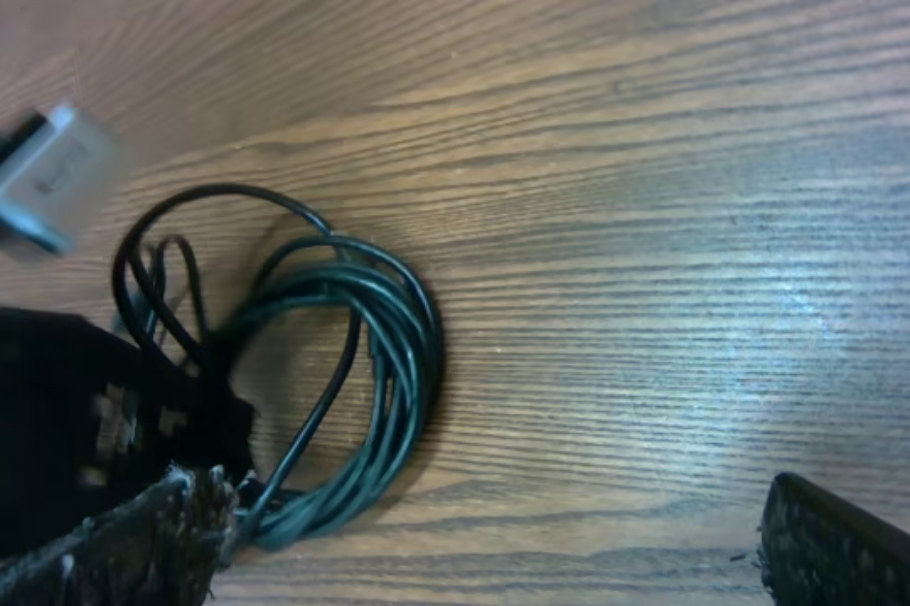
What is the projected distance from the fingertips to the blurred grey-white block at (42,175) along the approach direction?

approx. 8.4 centimetres

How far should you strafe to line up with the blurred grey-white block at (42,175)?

left 13.3 centimetres

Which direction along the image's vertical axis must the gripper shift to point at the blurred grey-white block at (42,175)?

up

